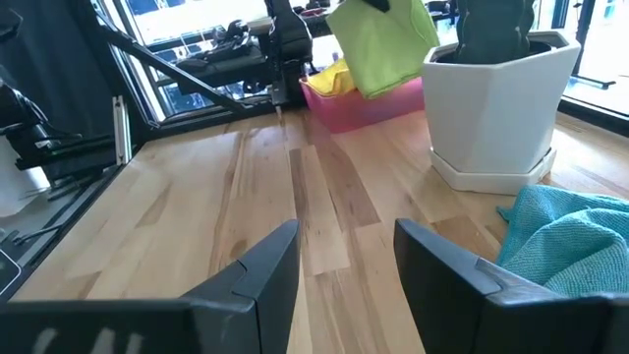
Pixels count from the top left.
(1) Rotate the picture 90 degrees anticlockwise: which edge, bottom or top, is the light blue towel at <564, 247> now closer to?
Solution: top
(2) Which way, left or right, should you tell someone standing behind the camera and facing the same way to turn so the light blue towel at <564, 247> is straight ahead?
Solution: right
